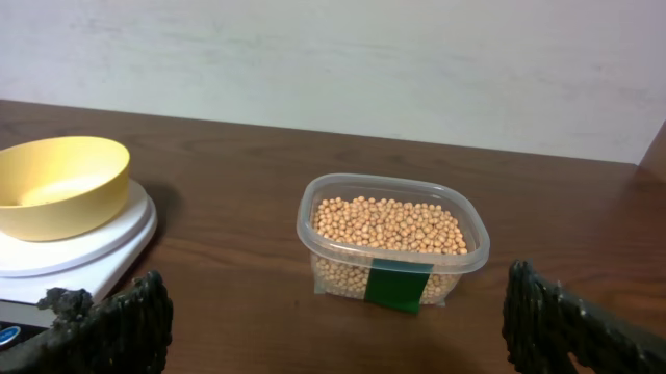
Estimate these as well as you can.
Operator: What sign is the bowl @ x=66, y=172's horizontal offset from centre if leftward counts as positive, negative or positive?
Robot: Positive
Operator: To put the bowl @ x=66, y=172 dead centre, is aiming the camera a bit more to the left the correct fix?
Robot: Yes
